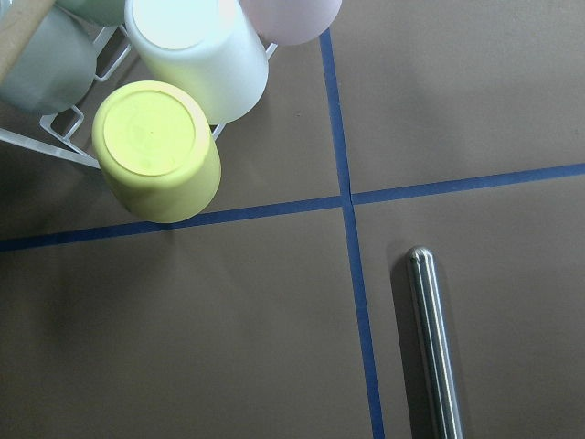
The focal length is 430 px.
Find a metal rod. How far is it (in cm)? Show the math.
Location: (421, 260)
Opposite edges: (424, 345), (447, 341)
Apparent size = sqrt((447 - 424)**2 + (345 - 341)**2) = 23 px
True size ~ 1.8 cm
Depth = focal length * true size / apparent size = 430 * 1.8 / 23 = 33.7 cm
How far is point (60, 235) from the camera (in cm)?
36.6
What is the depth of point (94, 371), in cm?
36.4
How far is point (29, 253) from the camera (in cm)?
36.7
